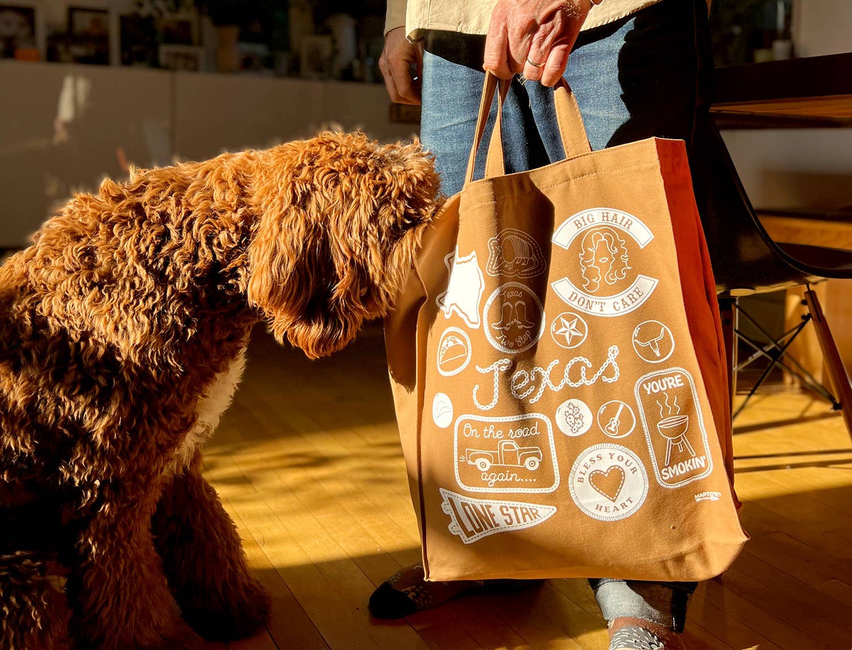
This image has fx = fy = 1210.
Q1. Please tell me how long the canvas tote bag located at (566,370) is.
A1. About 1.8 feet.

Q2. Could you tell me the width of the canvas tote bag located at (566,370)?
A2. About 1.2 feet.

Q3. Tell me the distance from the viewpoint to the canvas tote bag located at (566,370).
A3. About 4.5 feet.

